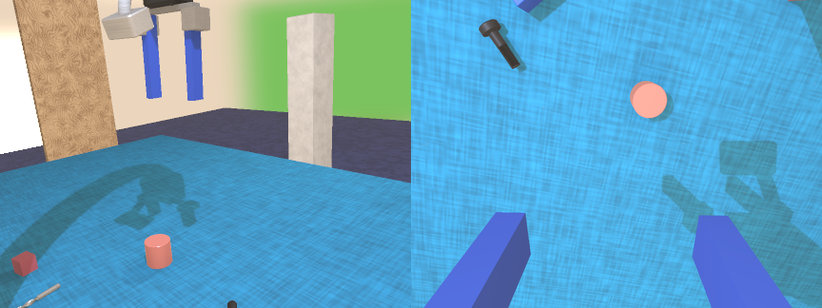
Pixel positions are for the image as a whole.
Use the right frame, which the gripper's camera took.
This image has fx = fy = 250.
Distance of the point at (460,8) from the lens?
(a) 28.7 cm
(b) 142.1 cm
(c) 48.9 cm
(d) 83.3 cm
(a)
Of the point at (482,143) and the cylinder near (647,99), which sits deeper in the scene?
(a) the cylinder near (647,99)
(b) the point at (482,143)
(b)
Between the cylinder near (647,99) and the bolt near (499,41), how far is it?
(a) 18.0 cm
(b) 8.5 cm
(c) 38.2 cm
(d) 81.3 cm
(a)
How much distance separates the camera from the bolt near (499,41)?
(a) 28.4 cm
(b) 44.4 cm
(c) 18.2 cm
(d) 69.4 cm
(a)
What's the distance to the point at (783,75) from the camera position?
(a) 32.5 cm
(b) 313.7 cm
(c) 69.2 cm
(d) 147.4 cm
(a)
